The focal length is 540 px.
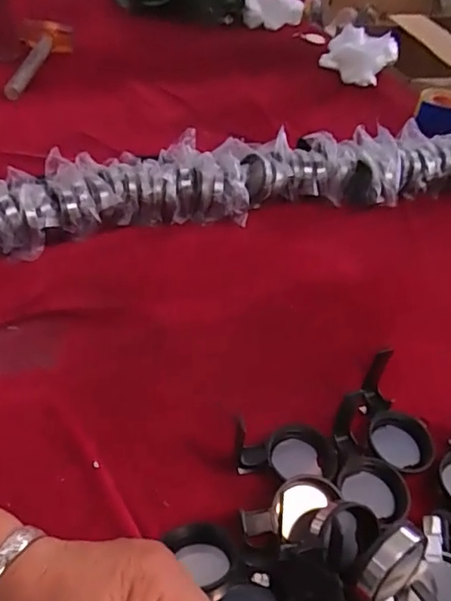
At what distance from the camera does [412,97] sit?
1269mm

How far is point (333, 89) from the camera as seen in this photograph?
1.294m

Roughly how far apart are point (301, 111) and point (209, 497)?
0.974m

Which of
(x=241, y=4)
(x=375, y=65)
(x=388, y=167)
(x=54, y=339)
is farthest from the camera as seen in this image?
(x=241, y=4)

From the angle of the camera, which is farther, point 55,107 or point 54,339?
point 55,107

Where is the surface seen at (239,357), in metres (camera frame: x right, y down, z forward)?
(0.018, 0.071, 0.660)

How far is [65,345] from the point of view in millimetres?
636

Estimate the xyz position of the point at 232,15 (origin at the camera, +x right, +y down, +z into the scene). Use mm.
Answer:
(17, -743, 1471)

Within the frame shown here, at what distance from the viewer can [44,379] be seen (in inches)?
23.71

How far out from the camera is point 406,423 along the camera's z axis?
22.96 inches

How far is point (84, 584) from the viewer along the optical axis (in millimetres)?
226

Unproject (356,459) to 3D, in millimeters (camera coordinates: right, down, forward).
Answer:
(133, 161, 532)

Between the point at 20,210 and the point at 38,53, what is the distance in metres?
0.597

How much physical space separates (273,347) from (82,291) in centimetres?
25.5

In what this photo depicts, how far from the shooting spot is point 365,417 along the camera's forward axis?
58.6cm

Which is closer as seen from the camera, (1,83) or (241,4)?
(1,83)

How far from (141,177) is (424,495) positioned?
0.564 m

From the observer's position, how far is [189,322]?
2.223 feet

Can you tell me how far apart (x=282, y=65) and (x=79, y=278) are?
0.856 metres

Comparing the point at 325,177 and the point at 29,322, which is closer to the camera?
the point at 29,322

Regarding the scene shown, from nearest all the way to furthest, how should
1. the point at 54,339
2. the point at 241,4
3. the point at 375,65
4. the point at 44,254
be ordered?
the point at 54,339, the point at 44,254, the point at 375,65, the point at 241,4

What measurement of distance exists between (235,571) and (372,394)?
0.836 ft

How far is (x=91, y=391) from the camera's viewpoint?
23.82 inches
